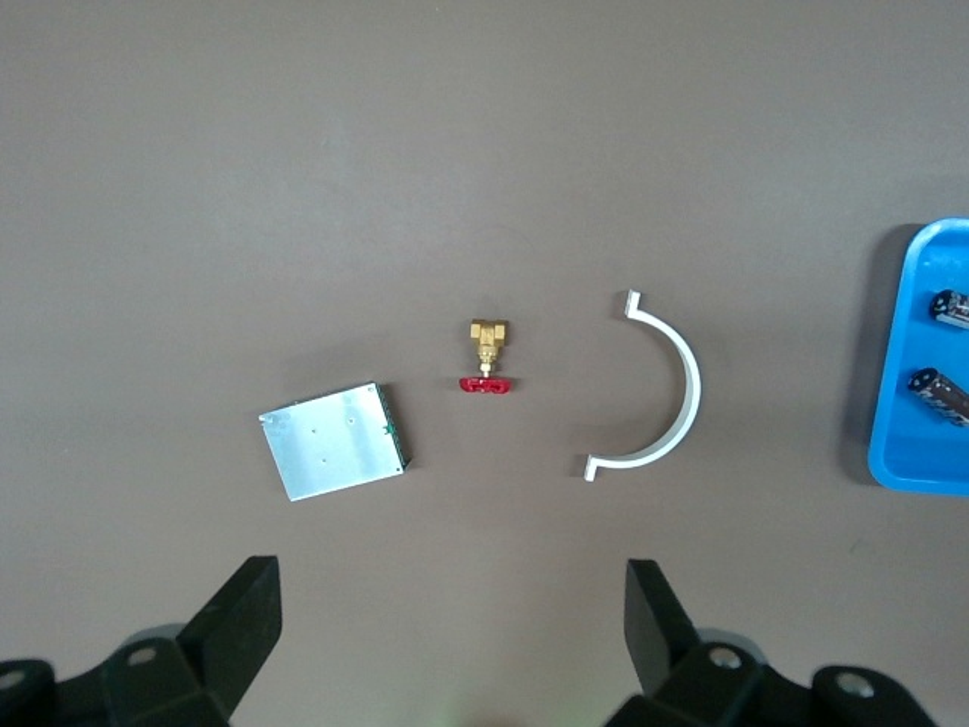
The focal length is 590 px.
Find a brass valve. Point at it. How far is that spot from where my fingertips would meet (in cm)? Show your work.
Where the fingertips would meet: pixel (452, 591), depth: about 16.4 cm
Brass valve: pixel (486, 332), depth: about 58.5 cm
Forward = object depth - fingertip depth = 58.5 - 16.4 = 42.1 cm
Right of the fingertips: about 0.8 cm
Down from the fingertips: about -10.0 cm
Straight-line distance = sqrt(forward^2 + right^2 + down^2) = sqrt(42.1^2 + 0.8^2 + (-10.0)^2) = 43.3 cm
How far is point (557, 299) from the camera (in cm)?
59.8
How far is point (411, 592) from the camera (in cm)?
66.9
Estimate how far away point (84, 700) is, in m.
0.100
